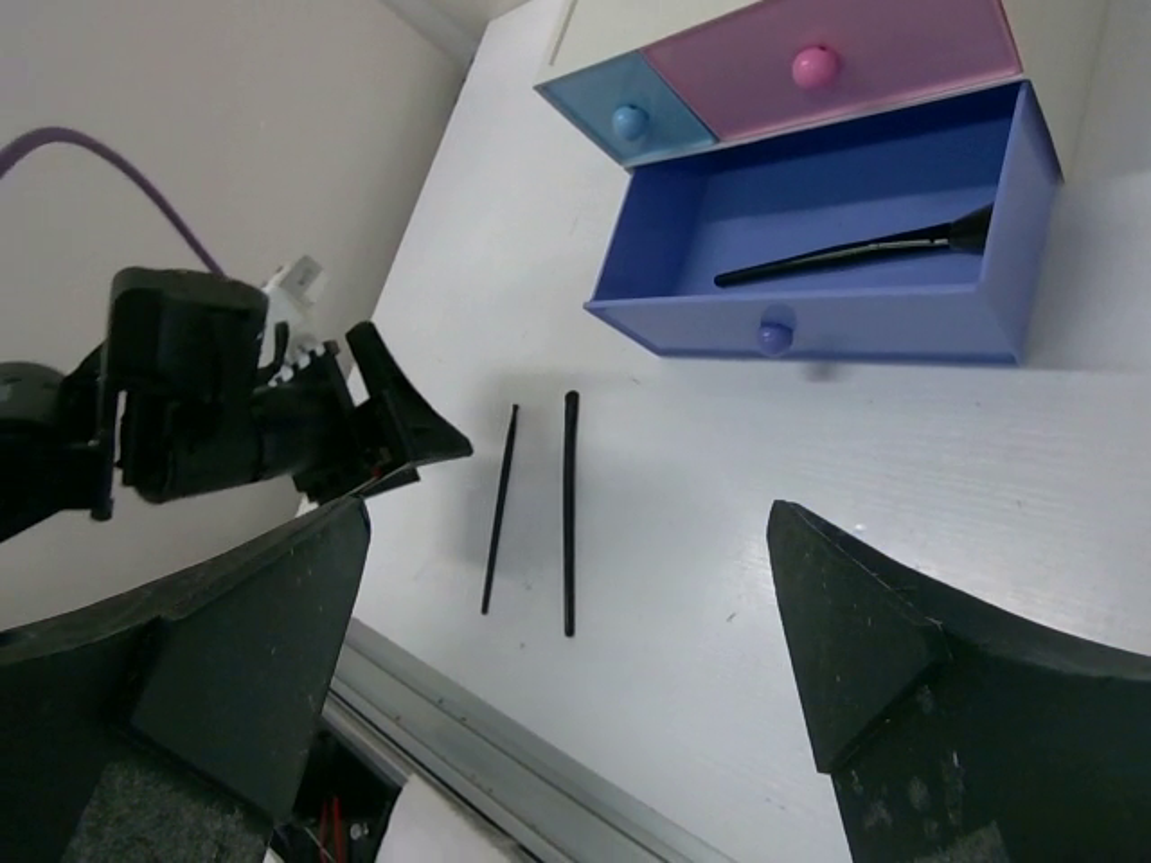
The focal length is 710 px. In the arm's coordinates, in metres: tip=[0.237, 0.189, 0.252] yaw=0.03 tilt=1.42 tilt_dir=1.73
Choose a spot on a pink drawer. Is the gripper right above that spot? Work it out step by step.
Pink drawer: at (781, 63)
Going straight down, the gripper lands at: (948, 665)
Gap right in the image: about 0.028 m, after correcting for the viewing angle (in raw pixels, the point is left of the landing spot)
Gap up in the image: about 0.240 m
Image right, in the arm's axes = (cos(yaw), sin(yaw)) = (cos(0.03), sin(0.03)) = (1.000, 0.030)
Image up, in the arm's axes = (-sin(yaw), cos(yaw)) = (-0.030, 1.000)
Move = gap right * image right + gap up * image up = 0.028 * (1.000, 0.030) + 0.240 * (-0.030, 1.000) = (0.021, 0.241) m
Target = tip + move = (0.237, 0.189) + (0.021, 0.241) = (0.258, 0.430) m
Length of the move = sqrt(0.021^2 + 0.241^2) = 0.242 m
Lined up (within 0.02 m)? 0.242 >= 0.02, so no
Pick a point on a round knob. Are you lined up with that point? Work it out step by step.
Round knob: at (817, 63)
Going straight down, the gripper lands at: (948, 665)
Gap right in the image: about 0.043 m, after correcting for the viewing angle (in raw pixels, the point is left of the landing spot)
Gap up in the image: about 0.226 m
Image right, in the arm's axes = (cos(yaw), sin(yaw)) = (cos(0.03), sin(0.03)) = (1.000, 0.030)
Image up, in the arm's axes = (-sin(yaw), cos(yaw)) = (-0.030, 1.000)
Move = gap right * image right + gap up * image up = 0.043 * (1.000, 0.030) + 0.226 * (-0.030, 1.000) = (0.036, 0.227) m
Target = tip + move = (0.237, 0.189) + (0.036, 0.227) = (0.273, 0.416) m
Length of the move = sqrt(0.036^2 + 0.227^2) = 0.230 m
Lined up (within 0.02 m)? 0.230 >= 0.02, so no
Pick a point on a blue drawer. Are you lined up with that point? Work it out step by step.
Blue drawer: at (909, 169)
Going straight down, the gripper lands at: (948, 665)
Gap right in the image: about 0.044 m, after correcting for the viewing angle (in raw pixels, the point is left of the landing spot)
Gap up in the image: about 0.260 m
Image right, in the arm's axes = (cos(yaw), sin(yaw)) = (cos(0.03), sin(0.03)) = (1.000, 0.030)
Image up, in the arm's axes = (-sin(yaw), cos(yaw)) = (-0.030, 1.000)
Move = gap right * image right + gap up * image up = 0.044 * (1.000, 0.030) + 0.260 * (-0.030, 1.000) = (0.036, 0.261) m
Target = tip + move = (0.237, 0.189) + (0.036, 0.261) = (0.273, 0.450) m
Length of the move = sqrt(0.036^2 + 0.261^2) = 0.263 m
Lined up (within 0.02 m)? 0.263 >= 0.02, so no
